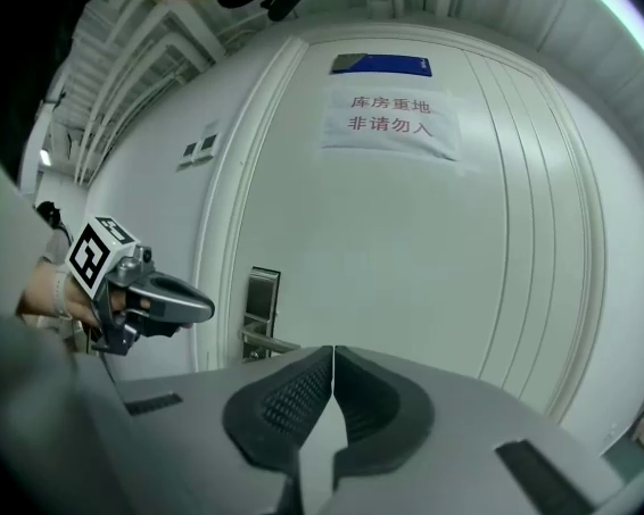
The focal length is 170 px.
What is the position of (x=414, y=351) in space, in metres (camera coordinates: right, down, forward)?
(0.174, 0.179, 0.271)

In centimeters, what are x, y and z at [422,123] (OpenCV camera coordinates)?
(21.6, -30.4, 29.2)

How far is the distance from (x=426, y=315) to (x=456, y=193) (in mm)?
244

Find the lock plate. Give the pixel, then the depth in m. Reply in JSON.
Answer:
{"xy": [263, 304], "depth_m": 0.351}

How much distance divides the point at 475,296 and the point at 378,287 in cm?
19.0

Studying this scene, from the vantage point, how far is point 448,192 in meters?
0.27

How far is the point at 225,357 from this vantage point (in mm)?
385

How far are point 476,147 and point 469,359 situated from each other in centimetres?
45.1

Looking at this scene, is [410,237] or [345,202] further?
[345,202]

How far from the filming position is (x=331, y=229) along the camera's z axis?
0.34m

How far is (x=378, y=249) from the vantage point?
307 millimetres

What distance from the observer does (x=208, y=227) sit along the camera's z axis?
15.55 inches

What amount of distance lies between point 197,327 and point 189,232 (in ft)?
0.89

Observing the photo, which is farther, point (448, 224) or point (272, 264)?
point (272, 264)

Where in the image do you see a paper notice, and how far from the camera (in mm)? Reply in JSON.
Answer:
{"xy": [393, 122], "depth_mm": 311}

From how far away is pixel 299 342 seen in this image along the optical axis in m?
0.33

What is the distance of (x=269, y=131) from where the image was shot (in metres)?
0.40

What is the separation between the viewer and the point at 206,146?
17.99 inches

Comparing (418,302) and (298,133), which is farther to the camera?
(298,133)
